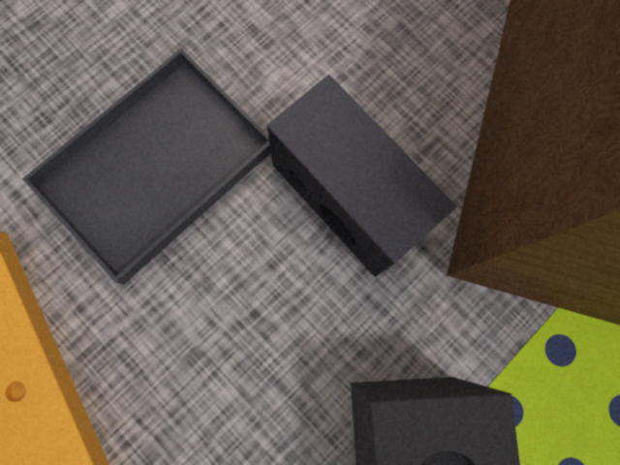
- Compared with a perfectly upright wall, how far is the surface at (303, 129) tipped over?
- Around 90°
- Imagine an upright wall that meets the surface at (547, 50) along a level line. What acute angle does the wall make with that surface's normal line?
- Around 90°
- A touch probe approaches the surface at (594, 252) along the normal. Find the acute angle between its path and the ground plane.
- Around 0°
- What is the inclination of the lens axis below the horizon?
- Around 79°
